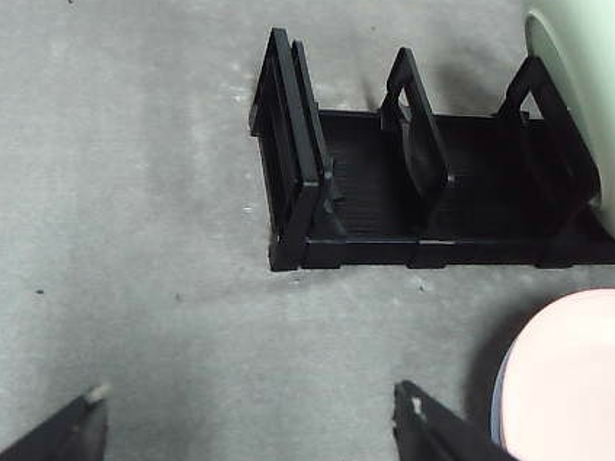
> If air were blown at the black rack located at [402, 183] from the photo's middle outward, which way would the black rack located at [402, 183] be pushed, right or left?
right
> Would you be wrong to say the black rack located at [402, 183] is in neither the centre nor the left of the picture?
no
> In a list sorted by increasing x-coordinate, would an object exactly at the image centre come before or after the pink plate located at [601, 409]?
before
